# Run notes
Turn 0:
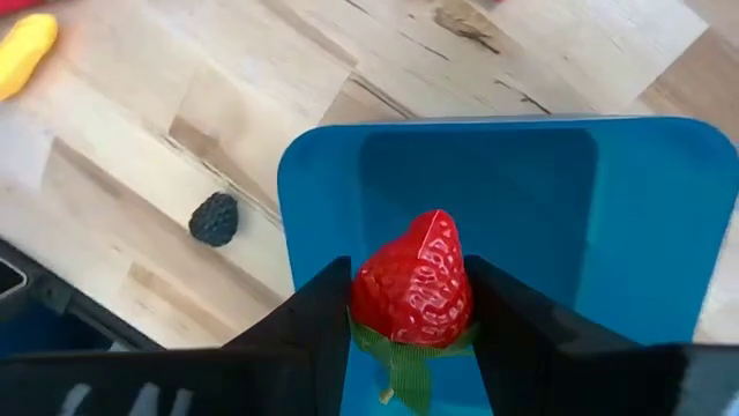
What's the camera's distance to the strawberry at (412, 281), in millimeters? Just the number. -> 86
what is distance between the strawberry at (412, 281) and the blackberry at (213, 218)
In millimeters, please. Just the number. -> 135
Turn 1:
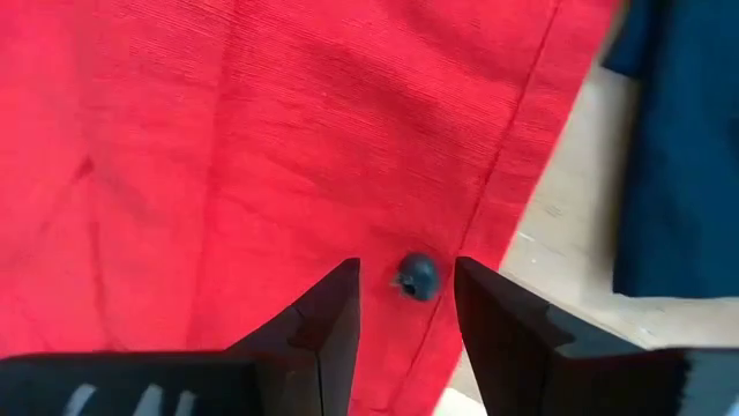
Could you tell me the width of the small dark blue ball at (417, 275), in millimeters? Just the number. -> 15
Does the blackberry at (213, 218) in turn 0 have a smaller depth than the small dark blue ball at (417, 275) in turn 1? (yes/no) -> no
